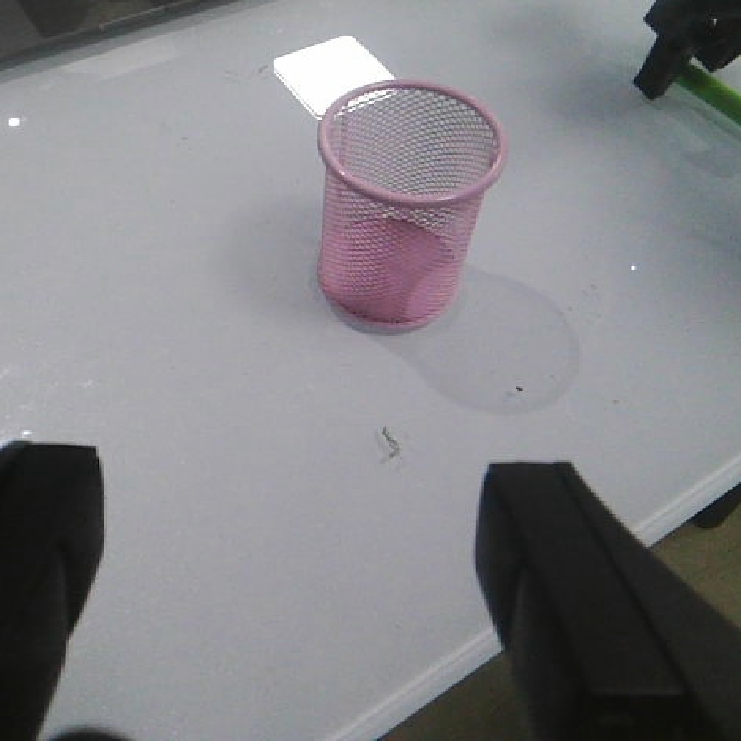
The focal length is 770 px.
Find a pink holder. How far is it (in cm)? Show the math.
Pixel: (412, 150)
Opposite edges: (411, 81), (411, 327)
Apparent span = 327 - 81 = 246 px
Actual span: about 12.6 cm
Depth = focal length * actual span / apparent span = 770 * 12.6 / 246 = 39.4 cm
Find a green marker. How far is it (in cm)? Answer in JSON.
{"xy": [696, 79], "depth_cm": 54.3}
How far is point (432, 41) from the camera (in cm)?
58.2
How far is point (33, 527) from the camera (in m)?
0.09
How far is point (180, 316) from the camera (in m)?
0.42
